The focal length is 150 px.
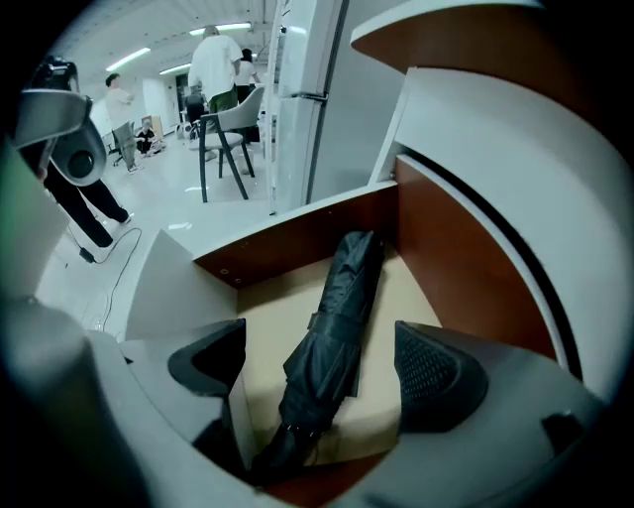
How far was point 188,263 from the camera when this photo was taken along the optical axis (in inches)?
6.03

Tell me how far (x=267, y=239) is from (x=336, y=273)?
0.09 m

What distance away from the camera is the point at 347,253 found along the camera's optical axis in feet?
0.51

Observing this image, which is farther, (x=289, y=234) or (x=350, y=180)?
(x=350, y=180)

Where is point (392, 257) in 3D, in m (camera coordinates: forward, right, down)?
(0.193, 0.105, 0.007)

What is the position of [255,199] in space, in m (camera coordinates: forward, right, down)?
(1.081, -0.481, -0.408)

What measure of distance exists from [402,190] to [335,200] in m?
0.08

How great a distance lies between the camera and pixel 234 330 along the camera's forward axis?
6.3 cm

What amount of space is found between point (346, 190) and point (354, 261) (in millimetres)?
316

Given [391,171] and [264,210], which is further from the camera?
[264,210]

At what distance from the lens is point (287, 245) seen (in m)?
0.18

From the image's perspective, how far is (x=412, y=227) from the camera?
0.494 feet

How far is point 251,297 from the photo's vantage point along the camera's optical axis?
0.692ft

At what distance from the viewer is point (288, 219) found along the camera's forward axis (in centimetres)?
15.3

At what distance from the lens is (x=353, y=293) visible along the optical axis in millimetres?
138

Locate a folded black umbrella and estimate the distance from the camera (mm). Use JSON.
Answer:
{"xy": [333, 317], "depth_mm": 129}

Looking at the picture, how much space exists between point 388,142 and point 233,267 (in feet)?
0.78

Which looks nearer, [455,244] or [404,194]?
[455,244]

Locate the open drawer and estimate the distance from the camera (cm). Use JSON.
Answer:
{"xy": [297, 233], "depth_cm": 16.9}
